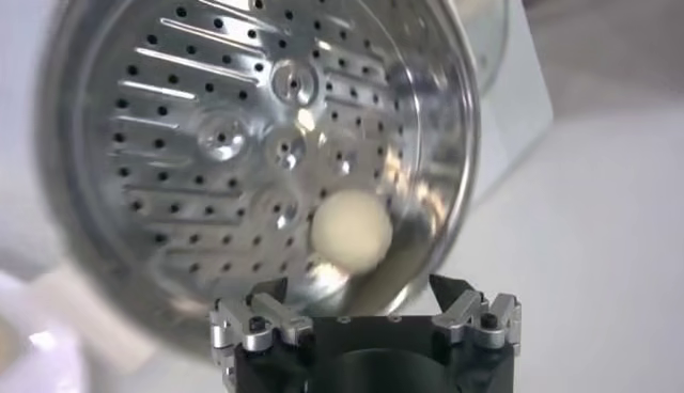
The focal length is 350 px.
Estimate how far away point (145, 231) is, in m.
0.255
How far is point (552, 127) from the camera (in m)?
0.693
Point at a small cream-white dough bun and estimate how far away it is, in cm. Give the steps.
Position in the image: (353, 224)
Edge pixels: (321, 206), (386, 252)
Span in the image = √((386 - 321)² + (252 - 206)²) = 80 px
True span ≈ 6.8 cm
Depth = focal length × true span / span in the image = 350 × 6.8 / 80 = 29.8 cm
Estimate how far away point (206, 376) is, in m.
0.442
